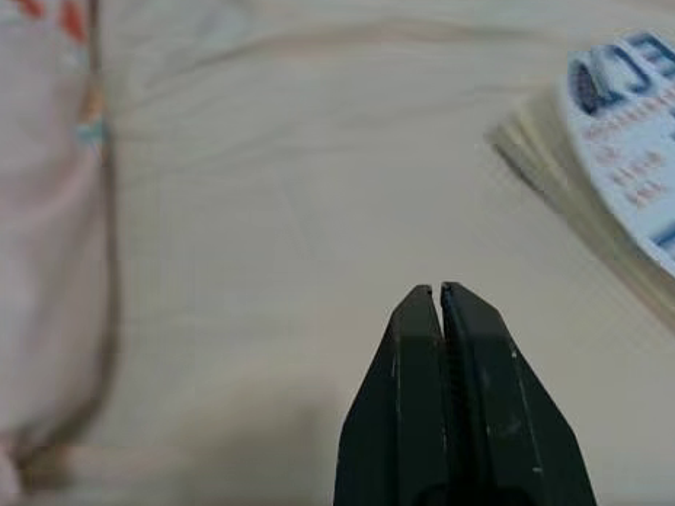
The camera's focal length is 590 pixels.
From the viewpoint of this photo, the surface at (x=73, y=304) is 0.298 meters away.
The picture puts the surface at (x=626, y=42) at a depth of 0.381 meters.
From the viewpoint of this photo, the surface at (x=197, y=151) is 0.424 meters away.
The surface at (x=371, y=458) is at a depth of 0.070 meters.
Looking through the camera, the surface at (x=310, y=310) is about 0.361 meters away.
The surface at (x=297, y=7) appears at a camera distance of 0.471 meters.
